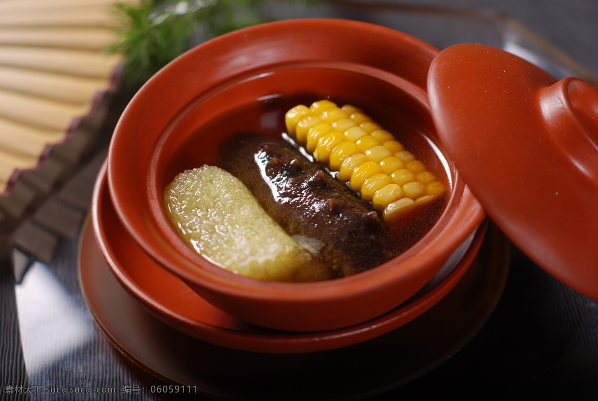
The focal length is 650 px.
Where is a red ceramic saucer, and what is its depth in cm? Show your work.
Location: (224, 324)
Endpoints: (113, 273), (427, 309)
Size in the image = sqrt((427 - 113)**2 + (309 - 273)**2) = 316 px
True size ~ 10.0 cm
Depth = focal length * true size / size in the image = 650 * 10.0 / 316 = 20.6 cm
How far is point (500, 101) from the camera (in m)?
0.196
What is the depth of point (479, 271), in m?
0.223
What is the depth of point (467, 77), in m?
0.200
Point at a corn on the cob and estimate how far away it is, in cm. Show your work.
Location: (364, 156)
Endpoints: (292, 108), (427, 201)
Size in the image = sqrt((427 - 292)**2 + (201 - 108)**2) = 164 px
True size ~ 6.1 cm
Depth = focal length * true size / size in the image = 650 * 6.1 / 164 = 24.2 cm
